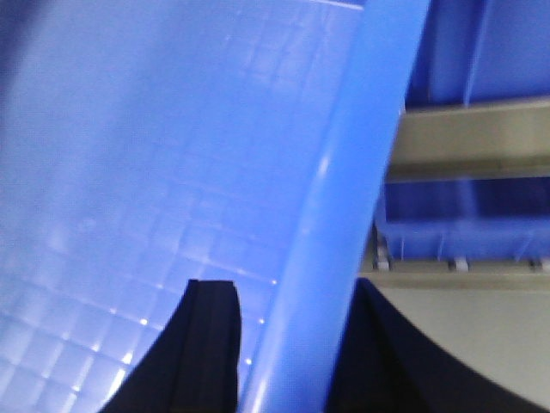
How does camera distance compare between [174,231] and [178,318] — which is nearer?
[178,318]

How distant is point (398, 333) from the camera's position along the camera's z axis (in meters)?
0.083

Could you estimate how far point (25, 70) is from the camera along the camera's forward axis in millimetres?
308

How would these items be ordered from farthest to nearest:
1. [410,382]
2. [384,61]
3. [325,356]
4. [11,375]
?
[11,375], [384,61], [325,356], [410,382]

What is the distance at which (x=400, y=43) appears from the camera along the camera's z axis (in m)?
0.160

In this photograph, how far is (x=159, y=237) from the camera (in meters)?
0.255

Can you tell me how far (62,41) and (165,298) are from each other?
204mm

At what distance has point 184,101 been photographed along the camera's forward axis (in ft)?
0.914

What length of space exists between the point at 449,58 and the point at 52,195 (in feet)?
0.921

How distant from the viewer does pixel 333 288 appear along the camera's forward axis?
4.16 inches

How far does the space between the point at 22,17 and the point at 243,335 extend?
11.04 inches

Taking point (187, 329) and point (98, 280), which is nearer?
point (187, 329)

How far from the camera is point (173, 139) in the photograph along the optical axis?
0.886 feet

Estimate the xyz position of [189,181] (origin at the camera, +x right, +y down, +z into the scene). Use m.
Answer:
(-0.052, -0.006, 0.259)

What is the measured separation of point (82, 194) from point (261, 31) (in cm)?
16.0

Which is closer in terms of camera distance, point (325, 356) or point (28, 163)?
point (325, 356)

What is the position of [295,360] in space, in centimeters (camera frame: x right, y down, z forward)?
(0.4, 3.6, 9.2)

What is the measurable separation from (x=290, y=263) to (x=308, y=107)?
0.546 ft

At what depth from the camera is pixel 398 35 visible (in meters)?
0.161

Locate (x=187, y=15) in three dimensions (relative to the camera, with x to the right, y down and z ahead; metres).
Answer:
(-0.062, -0.126, 0.305)

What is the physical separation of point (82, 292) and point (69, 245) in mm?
33

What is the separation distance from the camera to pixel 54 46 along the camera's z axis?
31.0cm

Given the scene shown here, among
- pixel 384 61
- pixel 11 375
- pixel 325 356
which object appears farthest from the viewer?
pixel 11 375
